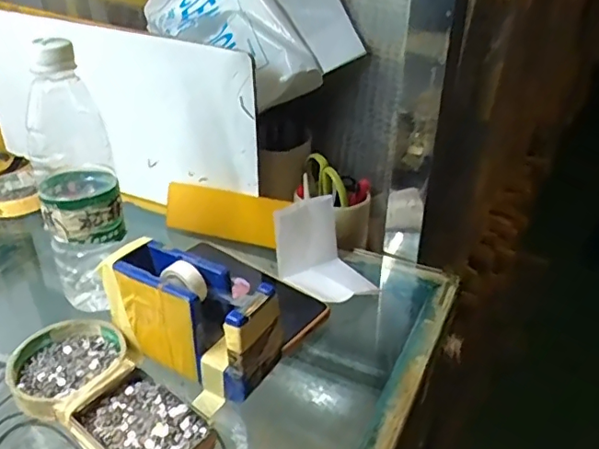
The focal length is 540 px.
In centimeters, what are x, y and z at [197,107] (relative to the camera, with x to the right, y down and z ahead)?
(-10.5, -12.0, 55.1)

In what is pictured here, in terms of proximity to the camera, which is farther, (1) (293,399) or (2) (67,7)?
(2) (67,7)

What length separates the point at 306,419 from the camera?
1.962ft

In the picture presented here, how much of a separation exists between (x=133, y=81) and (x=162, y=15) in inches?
3.92

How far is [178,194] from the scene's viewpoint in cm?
60.0

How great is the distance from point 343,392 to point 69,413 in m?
0.331

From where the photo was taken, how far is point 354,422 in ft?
1.918

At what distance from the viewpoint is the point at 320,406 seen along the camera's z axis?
0.604 meters

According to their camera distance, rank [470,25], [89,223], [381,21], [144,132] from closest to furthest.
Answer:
[89,223] < [470,25] < [381,21] < [144,132]

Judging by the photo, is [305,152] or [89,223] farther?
[305,152]

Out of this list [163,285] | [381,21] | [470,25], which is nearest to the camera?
[163,285]

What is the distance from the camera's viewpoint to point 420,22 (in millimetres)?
434

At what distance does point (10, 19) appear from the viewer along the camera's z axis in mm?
633

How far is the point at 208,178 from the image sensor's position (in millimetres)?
600

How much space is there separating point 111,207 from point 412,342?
27.2cm

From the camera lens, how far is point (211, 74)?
0.518 meters

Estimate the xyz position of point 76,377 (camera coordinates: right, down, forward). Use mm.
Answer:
(-166, 114, 400)

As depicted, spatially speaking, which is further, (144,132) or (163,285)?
(144,132)

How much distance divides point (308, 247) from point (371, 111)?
18.2cm

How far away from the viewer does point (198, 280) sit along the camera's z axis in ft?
1.292

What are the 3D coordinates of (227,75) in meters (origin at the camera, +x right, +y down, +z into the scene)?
(-0.068, -0.140, 0.508)

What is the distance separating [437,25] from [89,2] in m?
0.598

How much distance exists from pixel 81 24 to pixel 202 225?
25.2 cm
